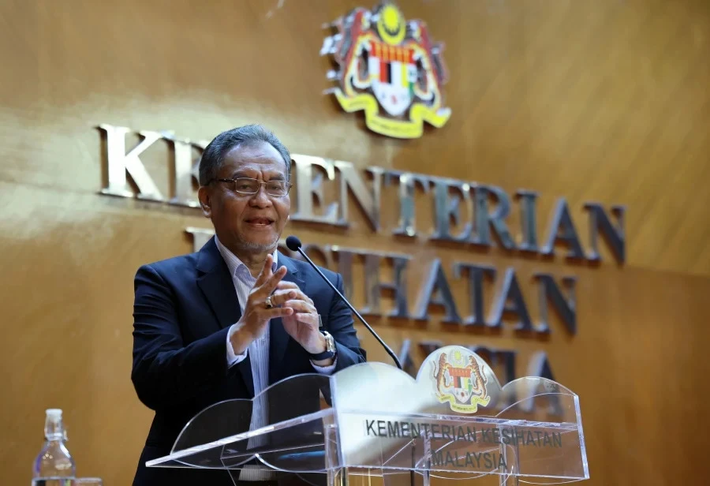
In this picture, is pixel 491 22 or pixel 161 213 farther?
pixel 491 22

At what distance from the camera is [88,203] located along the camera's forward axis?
8194mm

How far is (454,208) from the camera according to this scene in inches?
408

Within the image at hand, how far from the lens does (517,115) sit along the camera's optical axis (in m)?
11.0

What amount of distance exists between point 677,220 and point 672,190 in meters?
0.19

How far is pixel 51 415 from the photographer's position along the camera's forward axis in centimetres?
424

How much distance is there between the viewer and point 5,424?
7573 mm

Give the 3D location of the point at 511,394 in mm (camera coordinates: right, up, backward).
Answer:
(331, -321, -4297)

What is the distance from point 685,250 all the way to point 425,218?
2270mm

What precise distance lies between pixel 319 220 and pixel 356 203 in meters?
0.38

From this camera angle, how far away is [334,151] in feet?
31.8

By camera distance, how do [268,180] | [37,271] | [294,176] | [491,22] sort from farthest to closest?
[491,22] > [294,176] > [37,271] > [268,180]

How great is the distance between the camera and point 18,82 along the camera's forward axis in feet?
26.3

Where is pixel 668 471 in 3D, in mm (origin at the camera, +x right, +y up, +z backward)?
(1722, -1254, -11162)

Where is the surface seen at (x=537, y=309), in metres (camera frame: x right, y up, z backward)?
(0.96, -0.35, -10.70)

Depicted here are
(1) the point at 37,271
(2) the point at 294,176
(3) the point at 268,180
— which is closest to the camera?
(3) the point at 268,180

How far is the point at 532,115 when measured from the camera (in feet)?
36.5

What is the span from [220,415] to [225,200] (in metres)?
1.22

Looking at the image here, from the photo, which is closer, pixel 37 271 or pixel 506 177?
pixel 37 271

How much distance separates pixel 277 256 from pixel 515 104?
586cm

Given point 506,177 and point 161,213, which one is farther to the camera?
point 506,177

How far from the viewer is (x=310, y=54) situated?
967cm

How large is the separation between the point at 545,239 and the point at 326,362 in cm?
636
